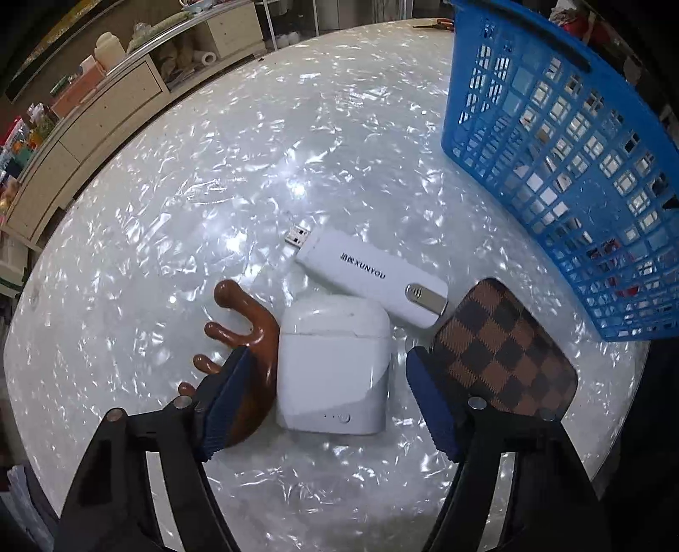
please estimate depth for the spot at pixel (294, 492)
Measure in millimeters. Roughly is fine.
114
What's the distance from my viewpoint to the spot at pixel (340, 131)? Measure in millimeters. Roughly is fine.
189
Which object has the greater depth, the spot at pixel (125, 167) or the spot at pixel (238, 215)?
spot at pixel (125, 167)
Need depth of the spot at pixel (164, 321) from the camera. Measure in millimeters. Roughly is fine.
149
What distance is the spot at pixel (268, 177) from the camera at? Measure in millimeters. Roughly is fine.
178
